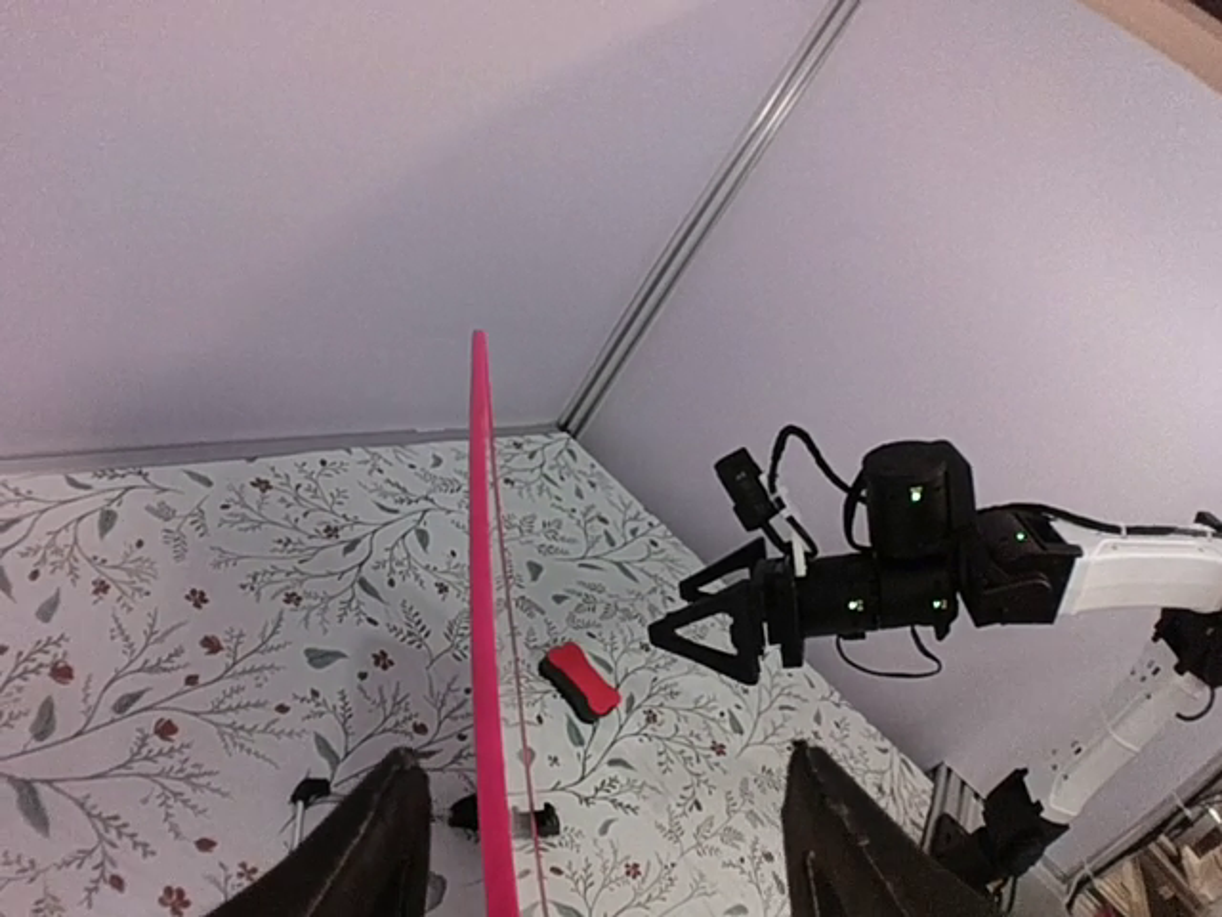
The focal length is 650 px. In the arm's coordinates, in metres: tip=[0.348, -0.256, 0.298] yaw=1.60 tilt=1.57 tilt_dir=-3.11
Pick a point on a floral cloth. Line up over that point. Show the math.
Floral cloth: at (226, 631)
Going straight down, the gripper lands at: (499, 872)
Error right in the image ≈ -0.123 m
Error up in the image ≈ 0.226 m
Image right, in the arm's axes = (cos(yaw), sin(yaw)) = (cos(1.60), sin(1.60)) = (-0.029, 1.000)
Image up, in the arm's axes = (-sin(yaw), cos(yaw)) = (-1.000, -0.029)
Move = error right × image right + error up × image up = -0.123 × (-0.029, 1.000) + 0.226 × (-1.000, -0.029) = (-0.222, -0.130) m
Target = tip + move = (0.348, -0.256) + (-0.222, -0.130) = (0.126, -0.386) m
Distance to move = √((-0.222)² + (-0.130)²) = 0.257 m
Lined up before moving (within 0.02 m)? 0.257 ≥ 0.02, so no
